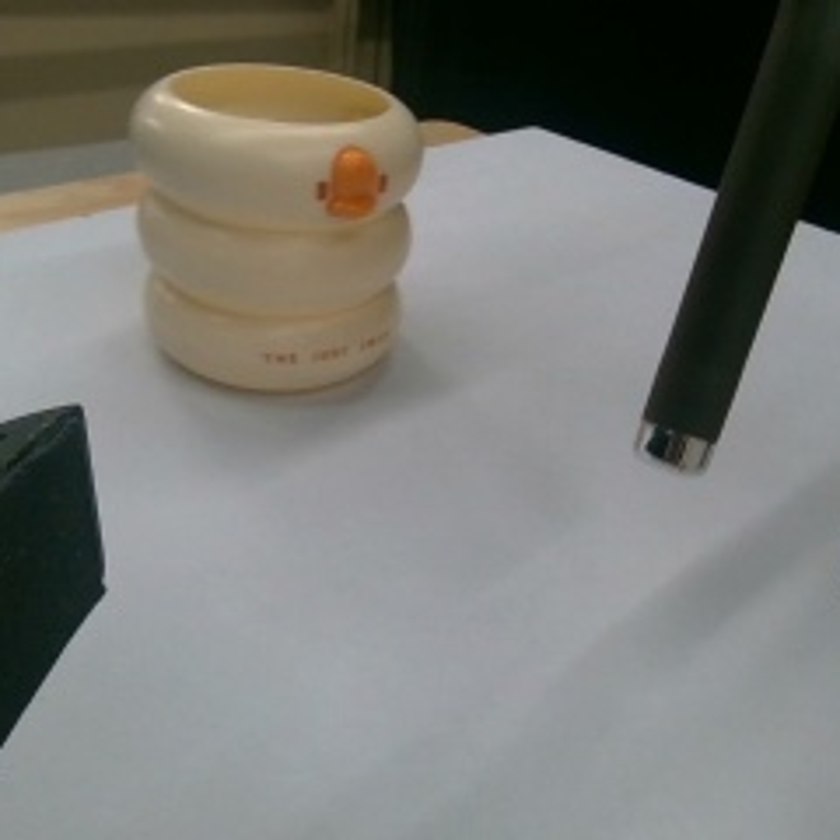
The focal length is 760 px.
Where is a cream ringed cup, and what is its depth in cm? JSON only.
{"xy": [278, 229], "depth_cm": 24.9}
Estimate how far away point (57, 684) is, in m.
0.18
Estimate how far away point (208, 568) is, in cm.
21.8
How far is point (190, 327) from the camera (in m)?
0.28
